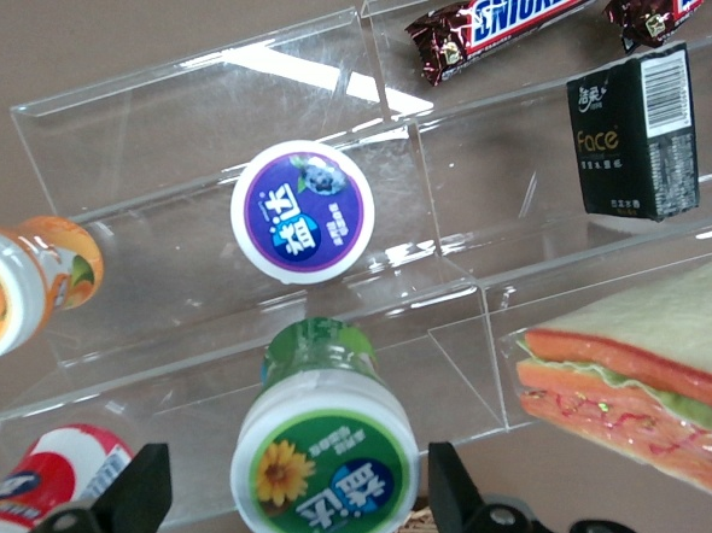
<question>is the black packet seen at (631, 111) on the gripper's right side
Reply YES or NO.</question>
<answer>YES</answer>
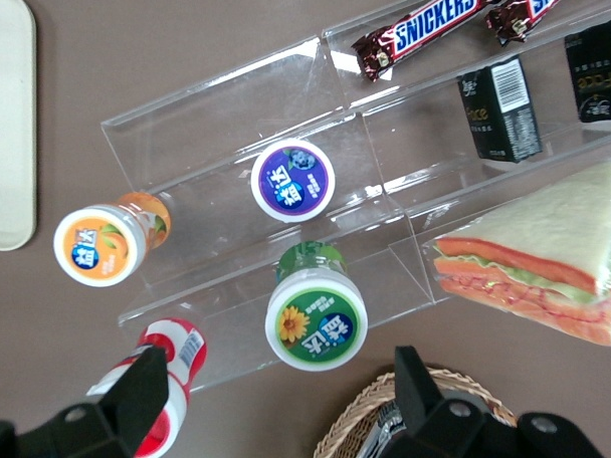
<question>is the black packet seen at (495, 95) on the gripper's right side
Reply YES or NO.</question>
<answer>YES</answer>
